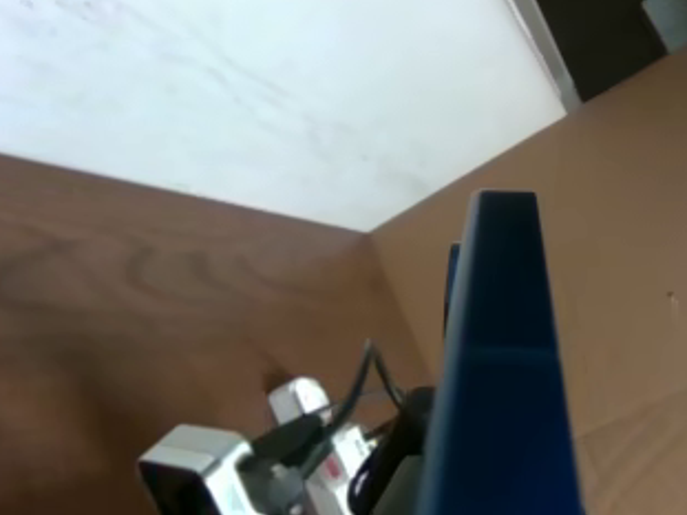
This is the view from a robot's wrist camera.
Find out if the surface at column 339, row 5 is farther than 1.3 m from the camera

No.

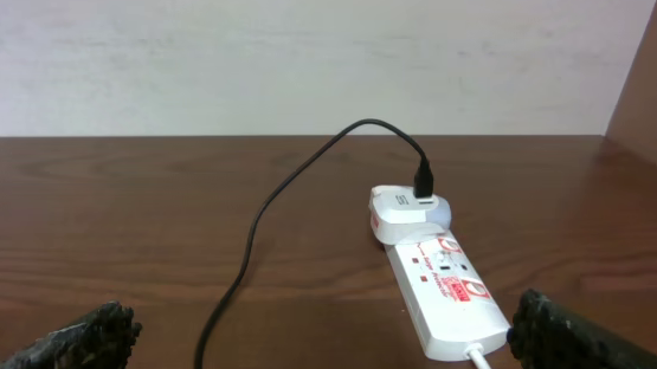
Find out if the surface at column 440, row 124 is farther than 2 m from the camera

No.

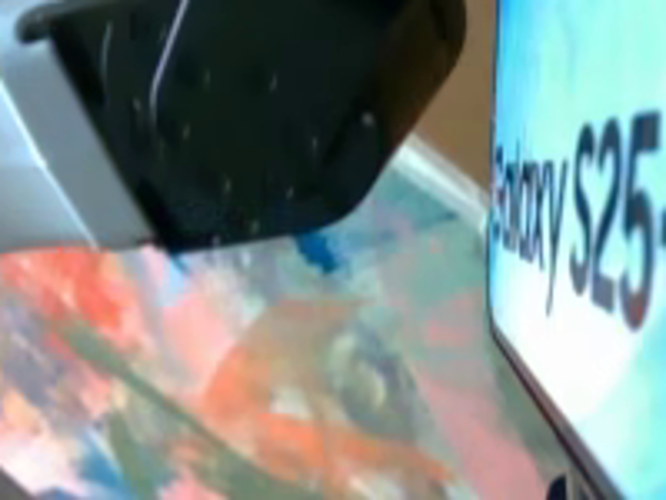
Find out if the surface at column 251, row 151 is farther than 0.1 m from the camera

Yes.

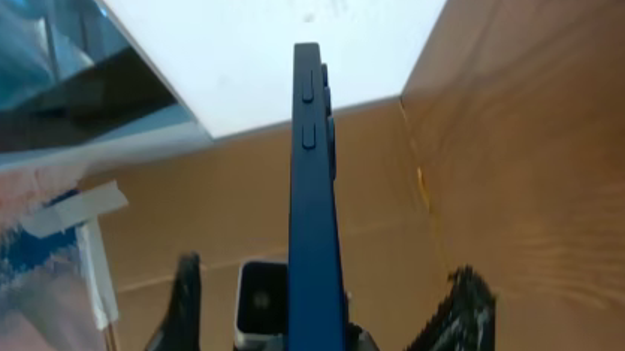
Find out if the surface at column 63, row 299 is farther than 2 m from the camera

No.

